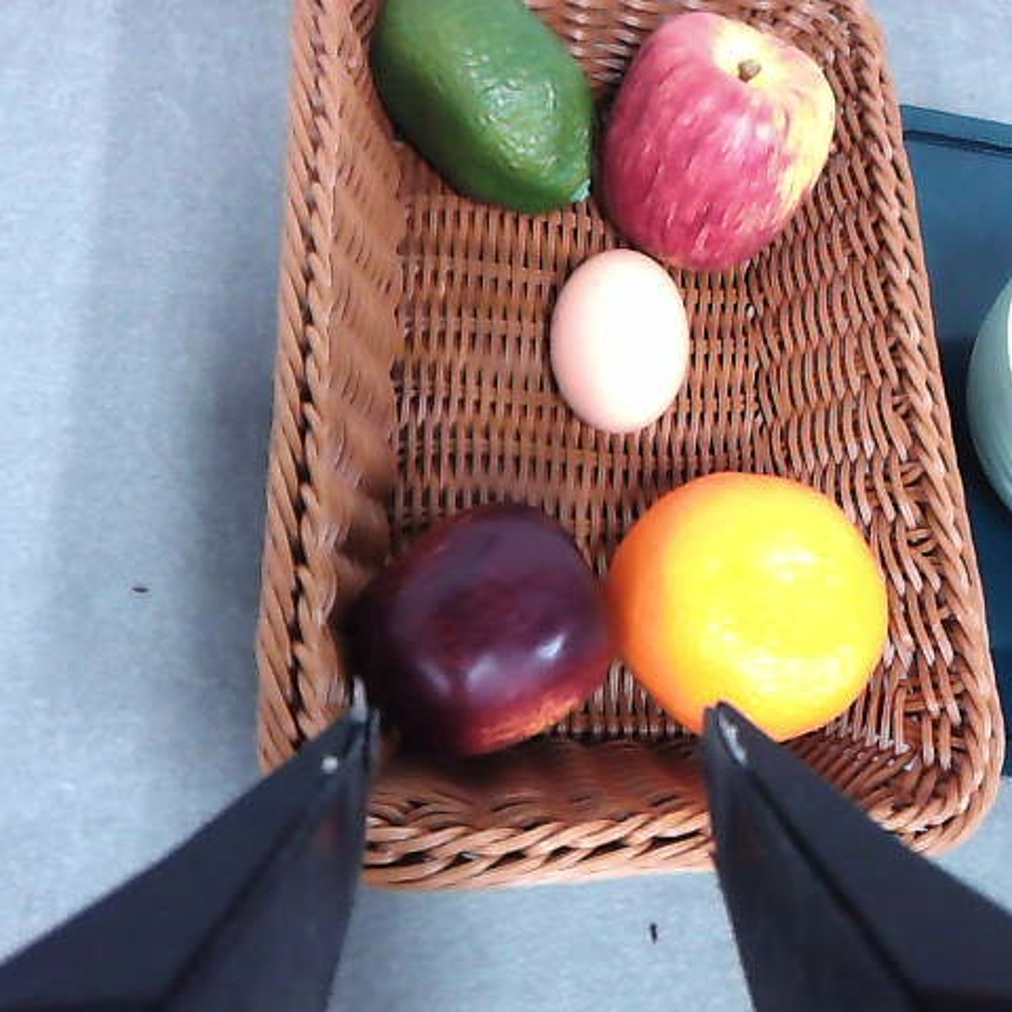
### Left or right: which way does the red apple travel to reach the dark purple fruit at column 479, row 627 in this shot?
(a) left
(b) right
a

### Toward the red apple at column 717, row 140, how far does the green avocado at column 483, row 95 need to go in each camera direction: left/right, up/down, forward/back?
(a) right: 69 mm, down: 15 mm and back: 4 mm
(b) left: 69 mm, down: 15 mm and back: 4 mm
a

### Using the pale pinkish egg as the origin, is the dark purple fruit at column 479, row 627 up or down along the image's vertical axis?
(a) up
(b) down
b

